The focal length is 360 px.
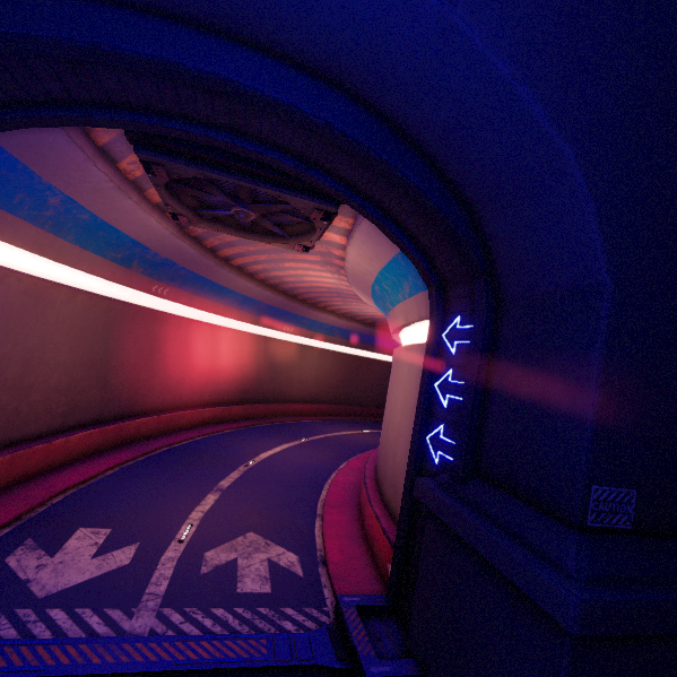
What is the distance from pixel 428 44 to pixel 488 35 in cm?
91

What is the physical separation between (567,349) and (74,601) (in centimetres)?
1197

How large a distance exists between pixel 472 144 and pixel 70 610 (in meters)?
13.0

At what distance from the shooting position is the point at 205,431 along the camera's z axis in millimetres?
25593

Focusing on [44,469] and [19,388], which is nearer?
[19,388]

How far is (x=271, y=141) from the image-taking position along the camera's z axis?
8849 mm

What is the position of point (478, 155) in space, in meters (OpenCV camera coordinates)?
(2.62, -3.41, 6.76)

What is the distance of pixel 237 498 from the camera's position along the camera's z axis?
615 inches

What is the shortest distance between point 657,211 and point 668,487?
4523 millimetres

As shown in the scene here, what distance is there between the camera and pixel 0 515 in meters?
11.1

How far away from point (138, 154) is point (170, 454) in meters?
15.8

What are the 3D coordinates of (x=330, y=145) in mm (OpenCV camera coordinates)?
(-176, -4379, 8227)

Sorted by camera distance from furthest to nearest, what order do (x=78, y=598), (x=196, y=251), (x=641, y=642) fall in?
1. (x=196, y=251)
2. (x=78, y=598)
3. (x=641, y=642)

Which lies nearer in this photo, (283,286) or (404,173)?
(404,173)

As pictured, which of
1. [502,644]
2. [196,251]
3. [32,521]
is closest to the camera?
[502,644]

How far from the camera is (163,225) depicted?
15.6 meters

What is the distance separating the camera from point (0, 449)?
13.0 m

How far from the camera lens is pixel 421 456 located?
390 inches

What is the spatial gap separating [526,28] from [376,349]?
42294mm

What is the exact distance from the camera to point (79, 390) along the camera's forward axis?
16776 millimetres

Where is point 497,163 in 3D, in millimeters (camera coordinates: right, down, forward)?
(2901, -3183, 6589)

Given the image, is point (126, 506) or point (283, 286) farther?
point (283, 286)

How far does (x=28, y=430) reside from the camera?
1425 cm
